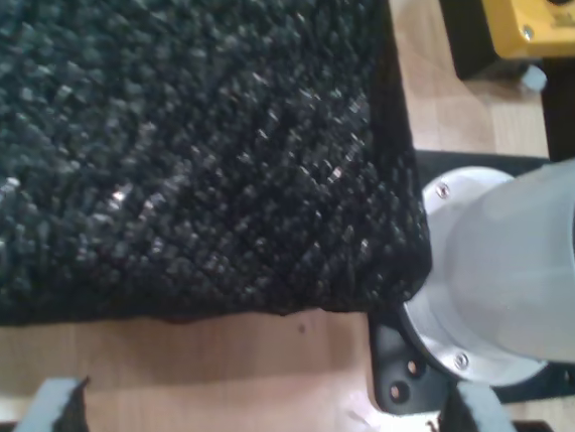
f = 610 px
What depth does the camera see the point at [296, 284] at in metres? 0.221 meters
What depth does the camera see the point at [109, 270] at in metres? 0.198 meters
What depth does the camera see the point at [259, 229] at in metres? 0.218 meters
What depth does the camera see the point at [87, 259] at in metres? 0.196 meters
